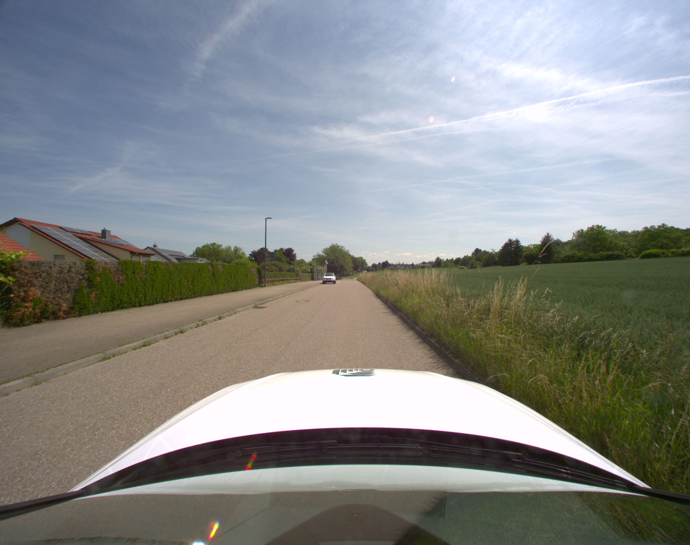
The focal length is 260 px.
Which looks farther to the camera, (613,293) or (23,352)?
(613,293)

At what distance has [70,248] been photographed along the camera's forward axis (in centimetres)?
2186

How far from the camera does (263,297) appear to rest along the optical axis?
15.1 metres

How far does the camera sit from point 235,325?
773cm

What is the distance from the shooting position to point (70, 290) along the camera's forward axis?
747 cm

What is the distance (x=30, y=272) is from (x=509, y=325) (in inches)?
414

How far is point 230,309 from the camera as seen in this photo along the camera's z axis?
1015 cm

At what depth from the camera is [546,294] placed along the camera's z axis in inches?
250

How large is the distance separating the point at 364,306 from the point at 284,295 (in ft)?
23.4

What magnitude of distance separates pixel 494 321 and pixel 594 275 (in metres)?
11.5

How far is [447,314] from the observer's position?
522 cm

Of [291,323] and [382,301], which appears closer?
[291,323]

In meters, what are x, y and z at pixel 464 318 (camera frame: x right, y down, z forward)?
(1.90, 0.77, 4.26)

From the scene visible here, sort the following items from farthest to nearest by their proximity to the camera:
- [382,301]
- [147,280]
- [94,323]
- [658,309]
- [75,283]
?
[382,301] → [147,280] → [75,283] → [94,323] → [658,309]

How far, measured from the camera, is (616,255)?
215 feet

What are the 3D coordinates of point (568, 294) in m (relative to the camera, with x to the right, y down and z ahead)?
(5.22, 0.55, 6.16)

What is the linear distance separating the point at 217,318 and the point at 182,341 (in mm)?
2589

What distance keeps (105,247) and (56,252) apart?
3.94m

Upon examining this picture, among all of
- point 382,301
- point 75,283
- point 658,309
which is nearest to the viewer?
point 658,309

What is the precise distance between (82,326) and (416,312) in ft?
28.0

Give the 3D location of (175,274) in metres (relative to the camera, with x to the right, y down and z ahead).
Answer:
(-7.89, 0.16, 11.64)

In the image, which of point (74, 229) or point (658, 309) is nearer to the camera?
point (658, 309)

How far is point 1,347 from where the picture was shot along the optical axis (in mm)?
4785
